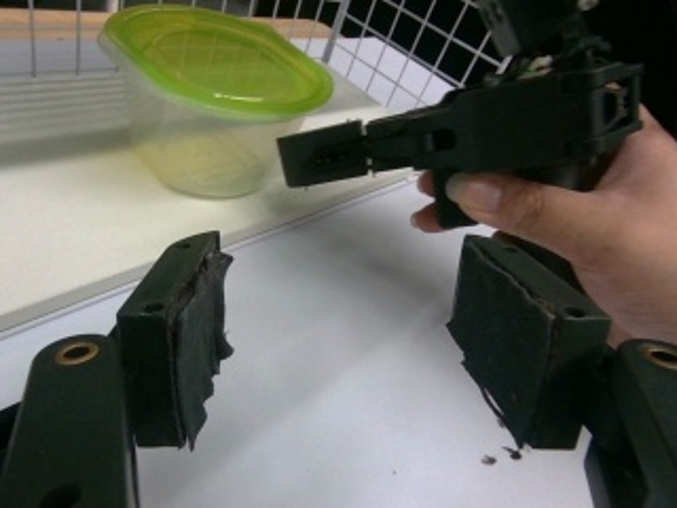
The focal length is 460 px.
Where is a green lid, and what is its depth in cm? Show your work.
Location: (212, 58)
Edge pixels: (103, 34), (331, 91)
Apparent size = √((331 - 103)² + (91 - 34)²) = 235 px
Real size ≈ 10.5 cm
Distance from the camera = focal length × real size / apparent size = 460 × 10.5 / 235 = 20.6 cm
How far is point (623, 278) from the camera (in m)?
0.163
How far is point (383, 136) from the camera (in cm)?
18.9
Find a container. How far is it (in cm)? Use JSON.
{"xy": [225, 85], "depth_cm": 20.8}
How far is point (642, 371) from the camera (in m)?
0.064
